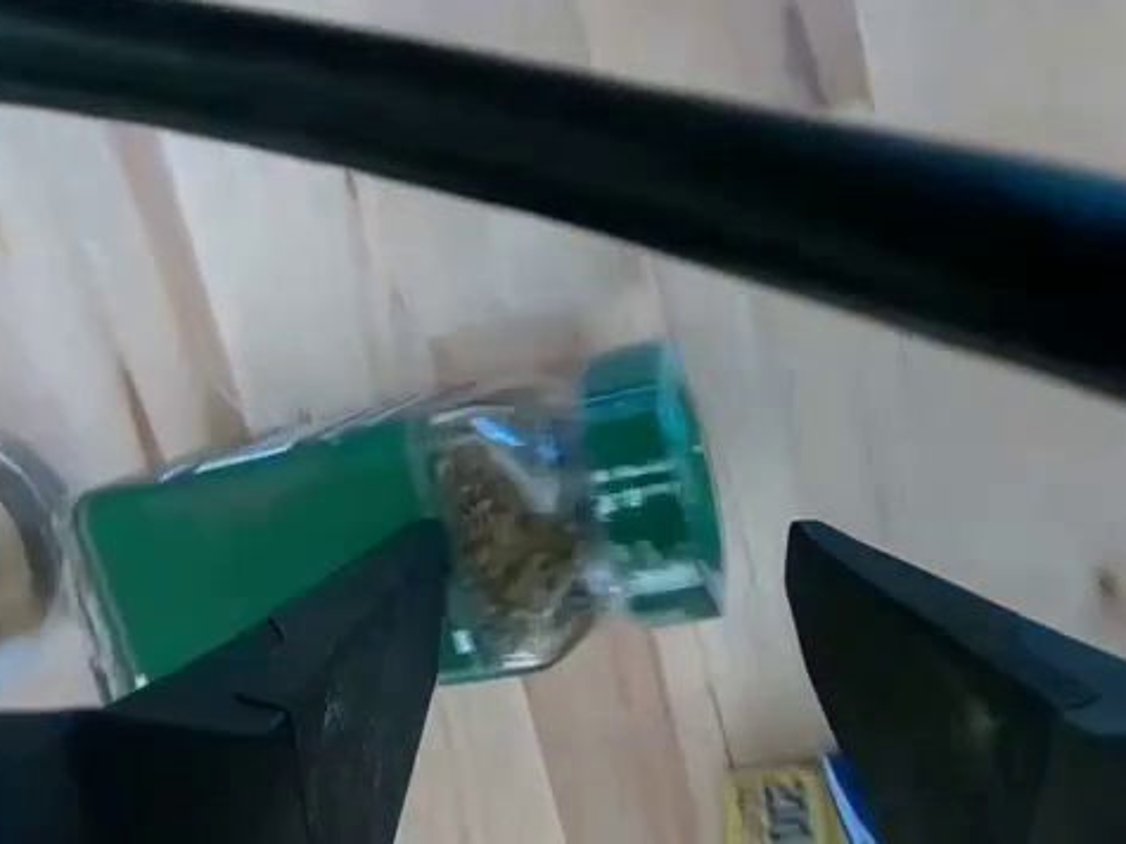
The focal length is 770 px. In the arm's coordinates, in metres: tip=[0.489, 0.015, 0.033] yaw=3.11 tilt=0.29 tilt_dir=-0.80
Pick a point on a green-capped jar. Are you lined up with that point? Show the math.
Green-capped jar: pixel (484, 548)
Spot straight below the gripper: (627, 541)
Offset right in the image ~ -0.021 m
Offset up in the image ~ -0.001 m
Image right, in the arm's axes = (cos(yaw), sin(yaw)) = (cos(3.11), sin(3.11)) = (-1.000, 0.032)
Image up, in the arm's axes = (-sin(yaw), cos(yaw)) = (-0.032, -1.000)
Move = offset right * image right + offset up * image up = -0.021 * (-1.000, 0.032) + (-0.001) * (-0.032, -1.000) = (0.021, 0.000) m
New position = tip + move = (0.489, 0.015) + (0.021, 0.000) = (0.510, 0.015) m
Length of the move = sqrt(0.021**2 + 0.000**2) = 0.021 m
Lined up (within 0.02 m)? 0.021 >= 0.02, so no
